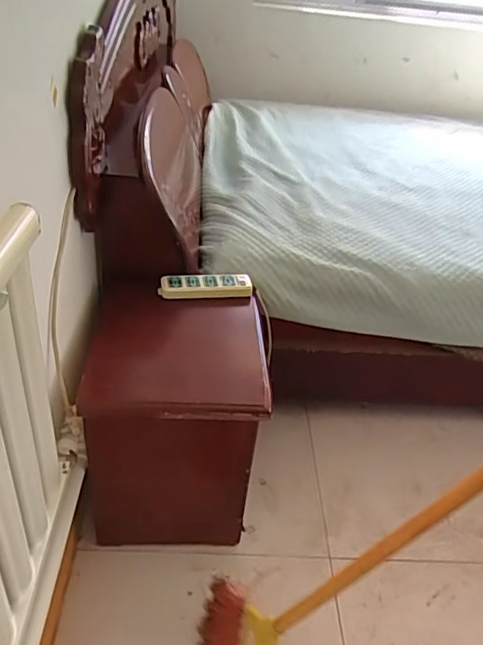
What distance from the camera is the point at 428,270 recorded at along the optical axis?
1.467m

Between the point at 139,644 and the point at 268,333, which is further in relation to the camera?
the point at 268,333

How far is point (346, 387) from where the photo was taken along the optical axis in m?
1.598

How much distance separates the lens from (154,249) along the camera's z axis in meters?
1.333

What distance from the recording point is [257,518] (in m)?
1.369

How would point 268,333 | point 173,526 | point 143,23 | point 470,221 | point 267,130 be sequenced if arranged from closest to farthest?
1. point 173,526
2. point 268,333
3. point 470,221
4. point 143,23
5. point 267,130

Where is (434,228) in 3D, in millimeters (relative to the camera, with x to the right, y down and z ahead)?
(618, -300, 1726)

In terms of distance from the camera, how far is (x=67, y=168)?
1.068m

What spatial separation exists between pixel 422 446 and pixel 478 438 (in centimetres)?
16.6

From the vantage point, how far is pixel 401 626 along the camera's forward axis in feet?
3.927

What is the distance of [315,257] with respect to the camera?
1.458m

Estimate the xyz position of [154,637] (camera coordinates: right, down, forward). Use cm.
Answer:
(-18.7, 67.6, 116.5)

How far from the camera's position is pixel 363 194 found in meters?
1.908

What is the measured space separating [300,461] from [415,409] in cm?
41.0

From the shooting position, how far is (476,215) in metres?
1.875

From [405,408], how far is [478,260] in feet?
1.601

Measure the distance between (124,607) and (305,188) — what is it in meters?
1.342

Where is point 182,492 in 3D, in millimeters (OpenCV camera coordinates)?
(-133, 385, 1232)

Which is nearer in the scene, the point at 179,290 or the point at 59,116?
the point at 59,116

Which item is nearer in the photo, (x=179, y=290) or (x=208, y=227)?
(x=179, y=290)

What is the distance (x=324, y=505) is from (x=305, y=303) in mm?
537

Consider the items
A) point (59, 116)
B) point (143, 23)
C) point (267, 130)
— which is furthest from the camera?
point (267, 130)

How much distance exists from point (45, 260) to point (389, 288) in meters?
0.862
